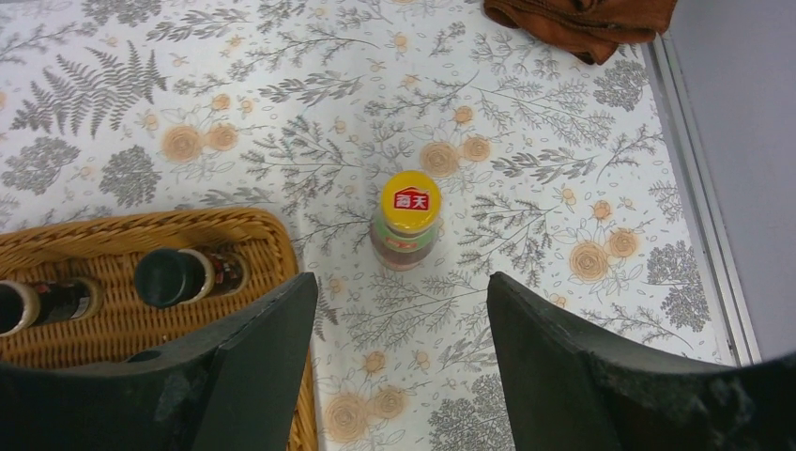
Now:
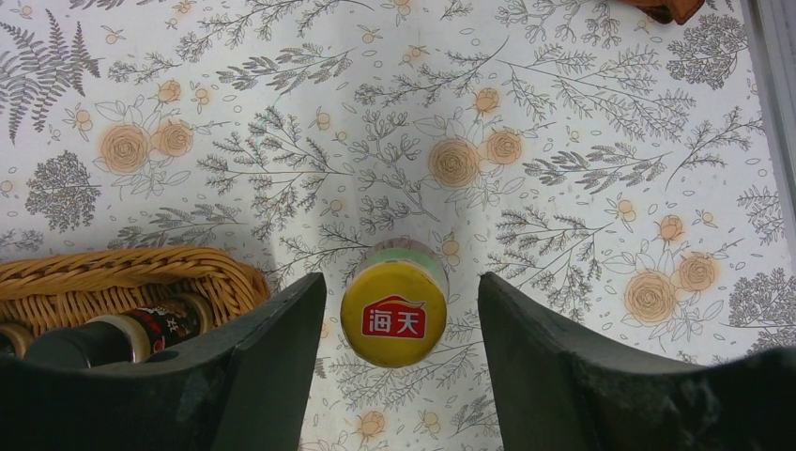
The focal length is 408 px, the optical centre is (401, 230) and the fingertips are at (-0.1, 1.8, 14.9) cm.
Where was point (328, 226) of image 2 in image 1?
[342, 205]
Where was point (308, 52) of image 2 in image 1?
[329, 76]
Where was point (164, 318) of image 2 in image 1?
[222, 261]
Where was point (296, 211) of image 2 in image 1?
[317, 194]
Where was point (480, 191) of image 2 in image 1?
[459, 180]
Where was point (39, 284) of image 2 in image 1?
[121, 237]
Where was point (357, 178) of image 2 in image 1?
[365, 169]
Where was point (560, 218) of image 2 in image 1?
[520, 201]
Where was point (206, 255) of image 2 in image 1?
[257, 213]
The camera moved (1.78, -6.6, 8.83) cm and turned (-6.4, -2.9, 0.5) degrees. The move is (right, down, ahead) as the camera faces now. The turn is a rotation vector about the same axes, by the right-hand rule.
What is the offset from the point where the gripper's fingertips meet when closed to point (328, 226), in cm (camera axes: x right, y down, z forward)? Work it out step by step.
Same point in image 1: (342, 205)
Lens distortion: small
With the camera's turn undone = (342, 205) rotated by (6.4, 2.9, -0.5) degrees = (362, 159)
Parallax in y = 159 − 226 = -67 px
Pixels from centre = 159 − 230 = -71 px
Depth = (focal length × move down − pixels from centre × move ahead) ÷ parallax = (408 × (-6.6) − (-71) × 8.83) ÷ (-67) = (-2692.8 − (-626.93)) ÷ (-67) = -2065.87 ÷ (-67) = 30.8 cm
Right of the camera = (x − centre x) × depth ÷ focal length = (328 − 401) × 30.8 ÷ 408 = -5.5 cm
Down from the camera = (y − centre y) × depth ÷ focal length = (226 − 230) × 30.8 ÷ 408 = -0.3 cm
From the fingertips = (right, down, depth) − fingertips = (-5.5, -0.3, 30.8) − (-0.1, 1.8, 14.9) = (-5.4, -2.1, 15.9) cm
Would closing now pinch that exact spot? no
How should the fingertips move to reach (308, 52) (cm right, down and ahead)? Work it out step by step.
Same point in image 1: (329, 76)
Lens distortion: small
With the camera's turn undone = (329, 76) rotated by (6.4, 2.9, -0.5) degrees = (345, 23)
Parallax in x = 345 − 308 = 37 px
Pixels from centre = 345 − 401 = -56 px
Depth = (focal length × move right − pixels from centre × move ahead) ÷ parallax = (408 × 1.78 − (-56) × 8.83) ÷ 37 = (726.24 − (-494.48)) ÷ 37 = 1220.72 ÷ 37 = 33.0 cm
Right of the camera = (x − centre x) × depth ÷ focal length = (308 − 401) × 33.0 ÷ 408 = -7.5 cm
Down from the camera = (y − centre y) × depth ÷ focal length = (52 − 230) × 33.0 ÷ 408 = -14.4 cm
From the fingertips = (right, down, depth) − fingertips = (-7.5, -14.4, 33.0) − (-0.1, 1.8, 14.9) = (-7.4, -16.2, 18.1) cm
Would closing now pinch that exact spot? no
